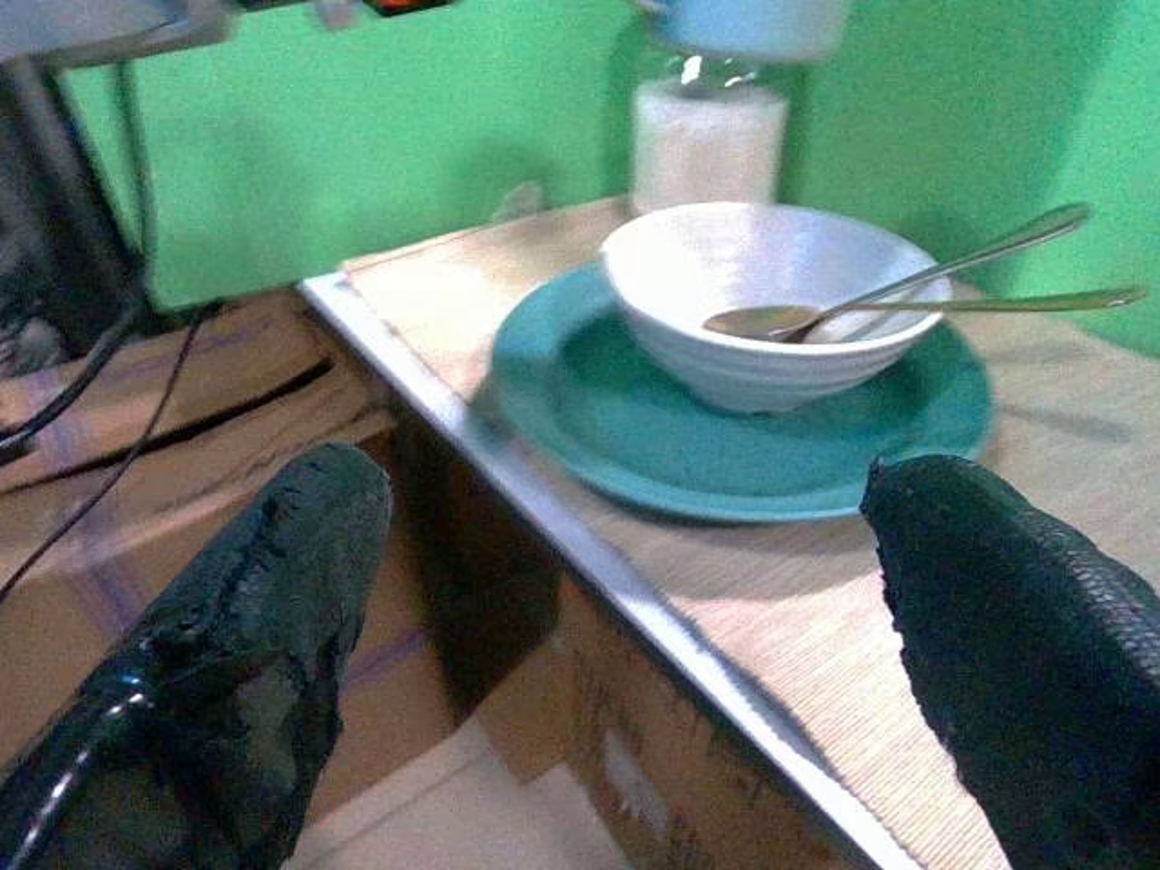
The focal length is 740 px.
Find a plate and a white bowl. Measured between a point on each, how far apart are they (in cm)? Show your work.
Plate: pixel (582, 394), depth ~ 35.2 cm
White bowl: pixel (682, 263), depth ~ 37.7 cm
Gap in the image plane ~ 8.5 cm
Depth gap = 37.7 - 35.2 = 2.5 cm
Total distance = sqrt(gap in the image plane**2 + depth gap**2) = sqrt(8.5**2 + 2.5**2) = 8.9 cm
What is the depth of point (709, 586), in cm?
26.7
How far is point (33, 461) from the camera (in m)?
0.64
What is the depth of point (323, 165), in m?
0.47
